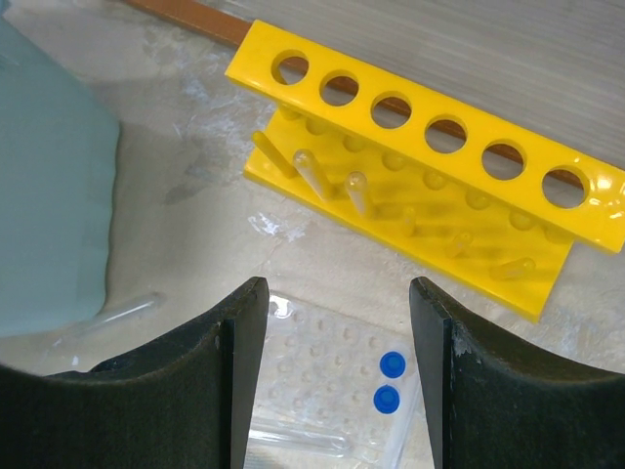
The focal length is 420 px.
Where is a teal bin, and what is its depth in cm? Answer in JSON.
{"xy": [20, 134], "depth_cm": 23.3}
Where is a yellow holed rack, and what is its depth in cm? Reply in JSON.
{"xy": [477, 225], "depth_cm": 28.2}
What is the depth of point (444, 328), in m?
0.099
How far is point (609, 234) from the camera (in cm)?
19.6
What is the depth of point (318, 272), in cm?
30.7
